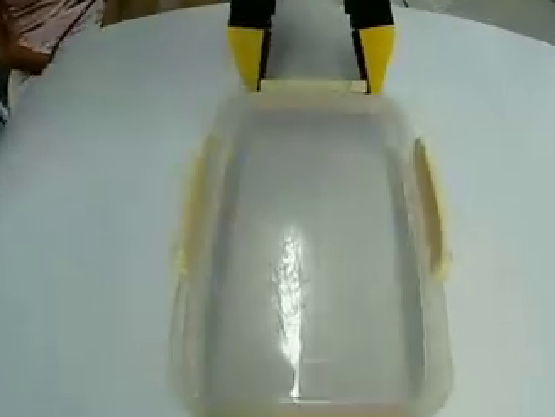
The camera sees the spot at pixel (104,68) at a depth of 13 in.
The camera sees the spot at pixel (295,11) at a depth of 15 in.
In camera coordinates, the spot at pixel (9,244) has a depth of 8 in.
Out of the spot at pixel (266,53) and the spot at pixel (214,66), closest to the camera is the spot at pixel (266,53).
